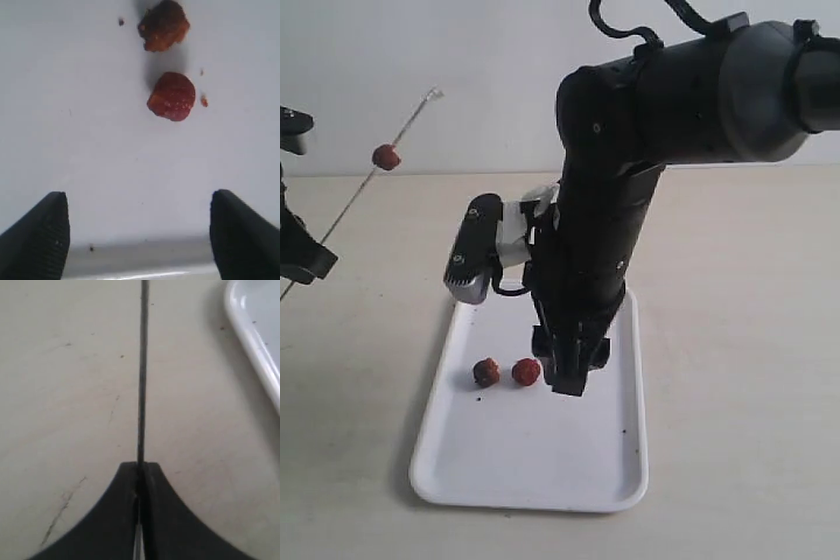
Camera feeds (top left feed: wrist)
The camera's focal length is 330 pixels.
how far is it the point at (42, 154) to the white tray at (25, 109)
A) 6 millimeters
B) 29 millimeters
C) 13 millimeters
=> B
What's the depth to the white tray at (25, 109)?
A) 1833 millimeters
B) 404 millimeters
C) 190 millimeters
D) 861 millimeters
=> C
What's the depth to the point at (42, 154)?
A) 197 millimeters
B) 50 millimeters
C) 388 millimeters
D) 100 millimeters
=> A
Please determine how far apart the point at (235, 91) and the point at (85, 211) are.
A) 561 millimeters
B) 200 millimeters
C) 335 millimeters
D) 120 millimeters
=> D
